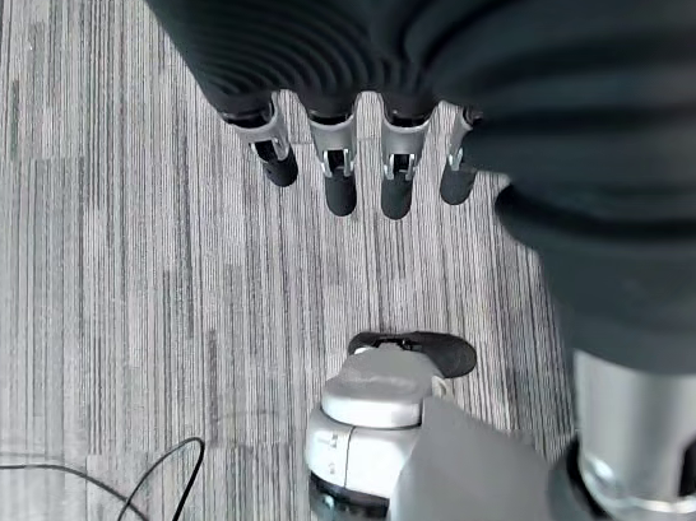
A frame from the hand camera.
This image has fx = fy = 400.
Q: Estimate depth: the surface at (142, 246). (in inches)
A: approximately 25.3 inches
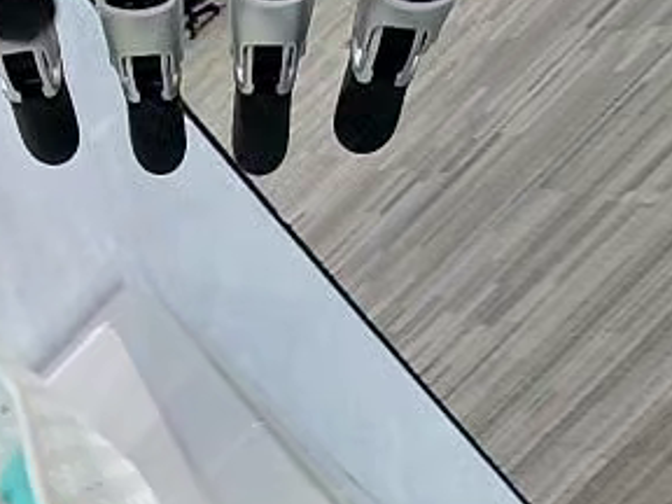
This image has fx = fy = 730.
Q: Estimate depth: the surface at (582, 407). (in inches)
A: approximately 48.1 inches
